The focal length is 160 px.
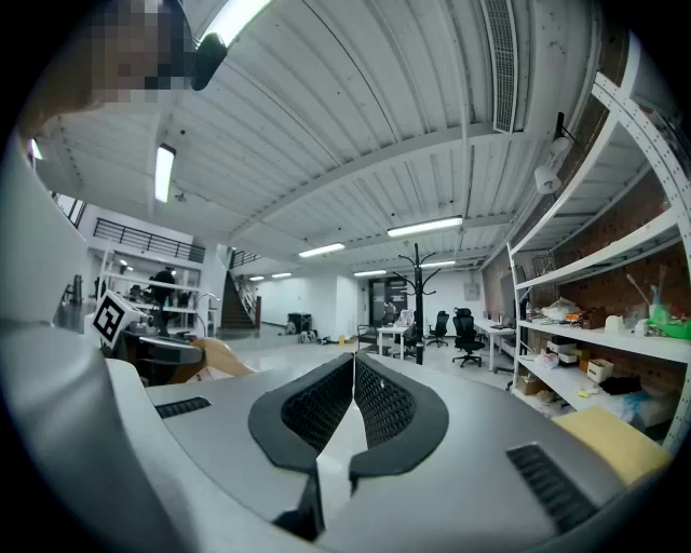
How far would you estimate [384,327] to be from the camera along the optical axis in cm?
387.2

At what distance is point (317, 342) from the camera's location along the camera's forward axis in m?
5.260

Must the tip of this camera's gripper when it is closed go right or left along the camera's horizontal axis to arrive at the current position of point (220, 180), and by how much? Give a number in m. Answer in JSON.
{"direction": "left", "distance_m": 1.921}

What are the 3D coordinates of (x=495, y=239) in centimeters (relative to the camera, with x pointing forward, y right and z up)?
(340.2, 373.6, 94.8)

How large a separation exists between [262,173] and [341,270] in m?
4.039

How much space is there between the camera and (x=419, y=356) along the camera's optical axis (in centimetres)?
106.7

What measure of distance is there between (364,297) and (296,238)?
10.447 ft

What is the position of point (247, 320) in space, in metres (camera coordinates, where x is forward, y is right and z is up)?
(5.520, -4.008, -1.724)

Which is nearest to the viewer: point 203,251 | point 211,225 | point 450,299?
point 211,225

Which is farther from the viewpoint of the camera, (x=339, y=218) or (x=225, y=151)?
(x=339, y=218)

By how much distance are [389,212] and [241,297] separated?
19.584ft

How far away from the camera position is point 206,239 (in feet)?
10.102

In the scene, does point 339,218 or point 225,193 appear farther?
point 339,218

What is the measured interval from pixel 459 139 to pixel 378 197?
1.437 meters

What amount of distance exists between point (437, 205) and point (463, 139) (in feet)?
4.807

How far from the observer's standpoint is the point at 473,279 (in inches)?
194.01

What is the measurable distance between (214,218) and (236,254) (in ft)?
10.959

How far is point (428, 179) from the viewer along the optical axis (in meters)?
1.910

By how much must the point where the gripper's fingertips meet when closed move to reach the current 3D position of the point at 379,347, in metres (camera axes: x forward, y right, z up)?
(3.455, 0.641, -1.611)

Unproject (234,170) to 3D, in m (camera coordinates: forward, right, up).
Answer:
(1.677, -1.571, 1.412)

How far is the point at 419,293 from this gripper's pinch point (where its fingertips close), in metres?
1.166

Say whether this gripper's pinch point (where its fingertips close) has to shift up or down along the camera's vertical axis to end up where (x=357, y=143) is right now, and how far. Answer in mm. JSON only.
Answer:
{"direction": "up", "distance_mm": 1468}

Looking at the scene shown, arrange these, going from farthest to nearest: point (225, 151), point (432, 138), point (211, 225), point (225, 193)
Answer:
point (211, 225)
point (225, 193)
point (225, 151)
point (432, 138)

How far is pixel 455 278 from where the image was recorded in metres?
5.223

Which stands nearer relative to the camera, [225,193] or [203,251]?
[225,193]

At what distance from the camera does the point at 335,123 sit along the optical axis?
1230 mm

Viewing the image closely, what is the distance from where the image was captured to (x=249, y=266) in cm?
553.8
